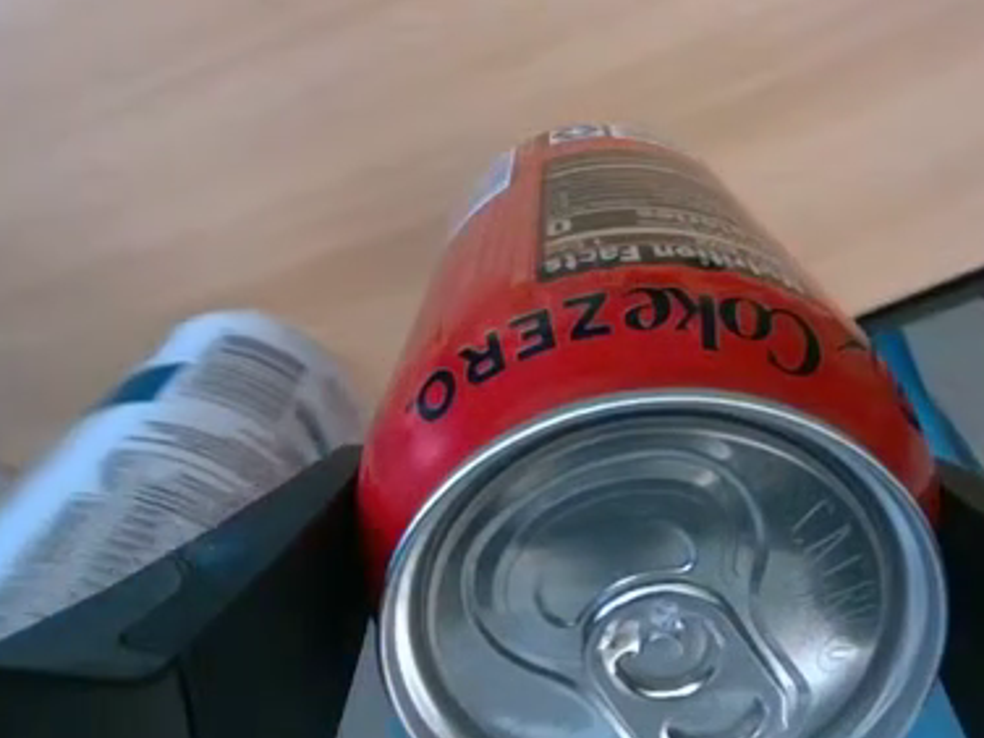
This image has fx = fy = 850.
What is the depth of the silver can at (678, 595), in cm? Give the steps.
Physical size ≈ 5.6 cm
Endpoints: (386, 595), (943, 595)
Size in the image = 943 − 386 = 557 px
Distance = focal length × physical size / size in the image = 850 × 5.6 / 557 = 8.5 cm
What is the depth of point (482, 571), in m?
0.09
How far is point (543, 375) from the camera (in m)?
0.08
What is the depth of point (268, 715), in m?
0.07
